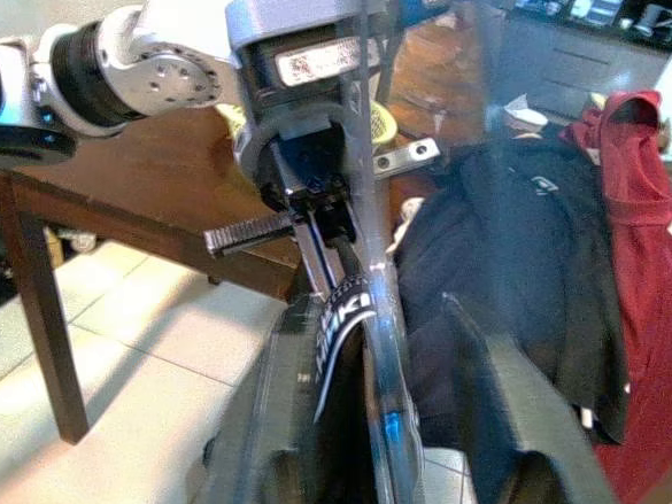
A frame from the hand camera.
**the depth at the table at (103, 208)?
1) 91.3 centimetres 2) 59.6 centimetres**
2)

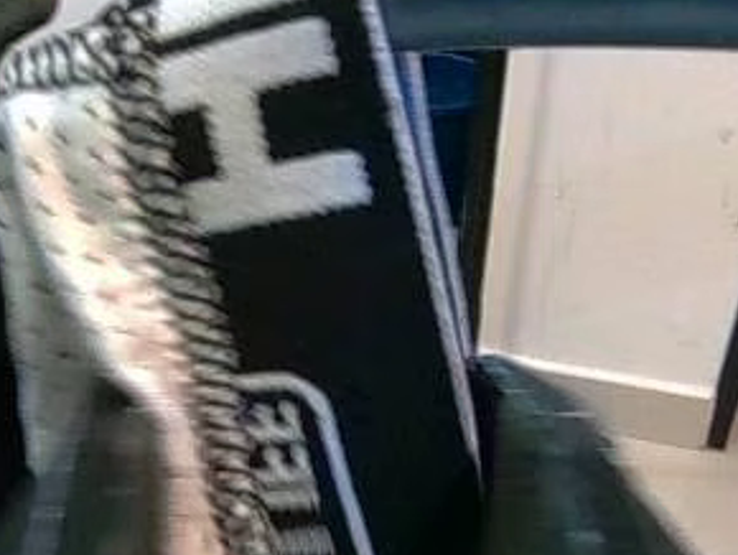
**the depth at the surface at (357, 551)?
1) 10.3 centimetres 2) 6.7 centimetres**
1)

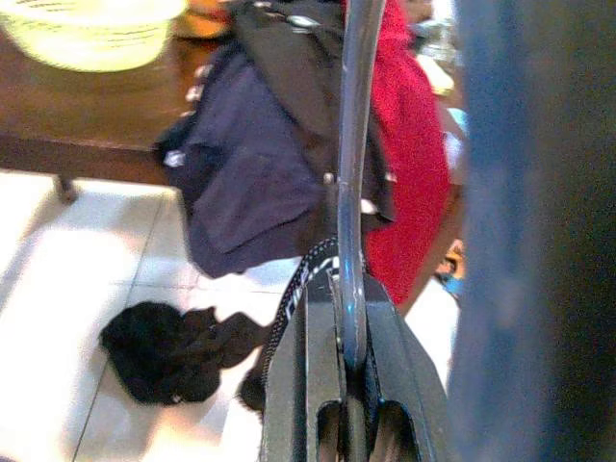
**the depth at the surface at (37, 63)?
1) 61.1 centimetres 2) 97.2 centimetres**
1)

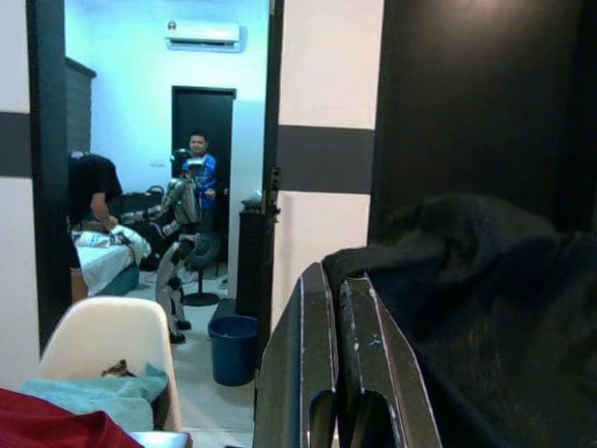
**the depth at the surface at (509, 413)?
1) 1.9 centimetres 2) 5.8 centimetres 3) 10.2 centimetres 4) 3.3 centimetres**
3)

